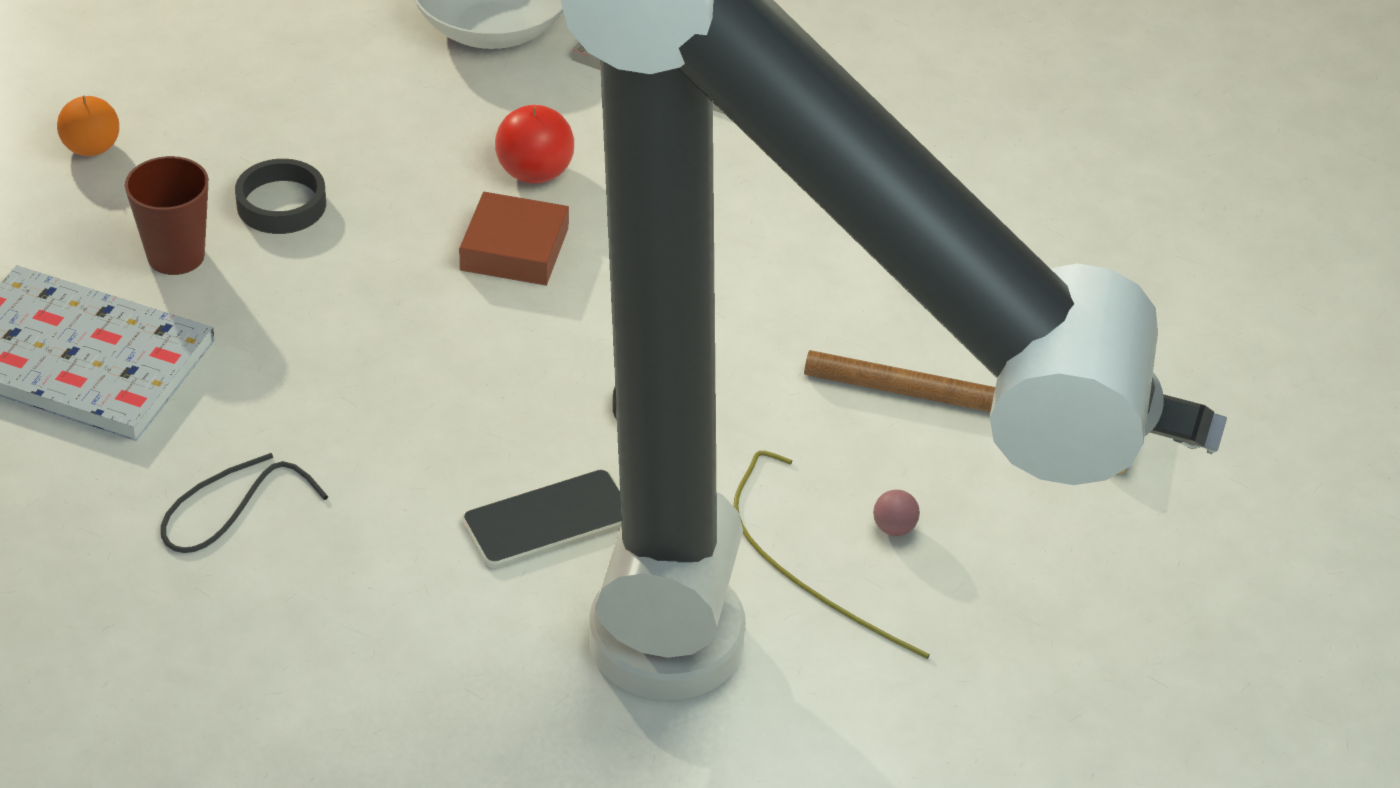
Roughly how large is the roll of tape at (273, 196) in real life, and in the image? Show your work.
Real span ≈ 9.1 cm
Edge pixels: (235, 196), (325, 196)
Span in pixels = 325 − 235 = 90 px
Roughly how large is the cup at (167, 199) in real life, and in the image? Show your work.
Real span ≈ 11.6 cm
Edge pixels: (167, 156), (167, 273)
Span in pixels = 273 − 156 = 117 px
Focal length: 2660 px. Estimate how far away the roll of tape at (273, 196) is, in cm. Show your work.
Depth = focal length × real span / span in pixels = 2660 × 9.1 / 90 = 269.0 cm
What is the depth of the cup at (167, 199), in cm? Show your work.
Depth = focal length × real span / span in pixels = 2660 × 11.6 / 117 = 263.7 cm
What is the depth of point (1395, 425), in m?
2.583
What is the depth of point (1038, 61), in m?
2.973
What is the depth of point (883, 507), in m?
2.427
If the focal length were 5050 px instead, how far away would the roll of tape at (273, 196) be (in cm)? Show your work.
Depth = focal length × real span / span in pixels = 5050 × 9.1 / 90 = 510.6 cm
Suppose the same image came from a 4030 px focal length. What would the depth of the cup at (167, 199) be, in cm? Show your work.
Depth = focal length × real span / span in pixels = 4030 × 11.6 / 117 = 399.6 cm
